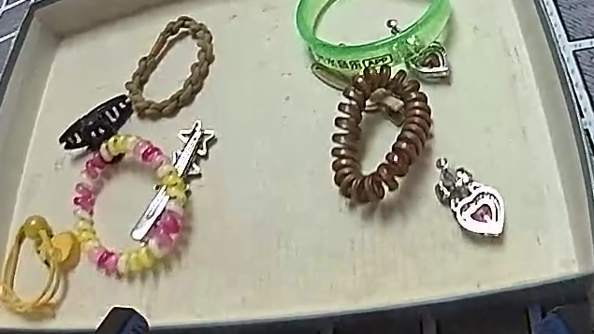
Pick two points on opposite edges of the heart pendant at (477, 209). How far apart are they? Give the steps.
True size ≈ 3.2 cm
Endpoints: (436, 182), (504, 227)
Apparent size = √((504 - 436)² + (227 - 182)²) = 82 px
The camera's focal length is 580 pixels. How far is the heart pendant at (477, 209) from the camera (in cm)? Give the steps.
Distance from the camera = focal length × true size / apparent size = 580 × 3.2 / 82 = 22.6 cm
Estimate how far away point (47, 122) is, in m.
0.312
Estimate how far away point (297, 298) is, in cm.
22.0
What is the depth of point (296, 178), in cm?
24.5
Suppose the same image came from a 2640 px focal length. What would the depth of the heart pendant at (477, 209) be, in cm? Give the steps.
Distance from the camera = focal length × true size / apparent size = 2640 × 3.2 / 82 = 103.0 cm
